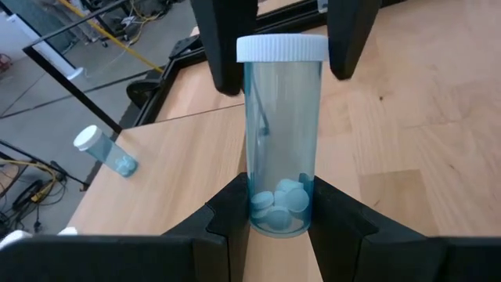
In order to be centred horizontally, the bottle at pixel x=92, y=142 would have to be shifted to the right.
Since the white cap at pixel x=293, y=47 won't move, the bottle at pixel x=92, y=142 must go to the right in the image to meet it.
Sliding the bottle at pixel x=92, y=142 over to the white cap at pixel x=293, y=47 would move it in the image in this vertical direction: up.
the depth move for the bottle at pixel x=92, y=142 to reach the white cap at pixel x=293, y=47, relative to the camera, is closer
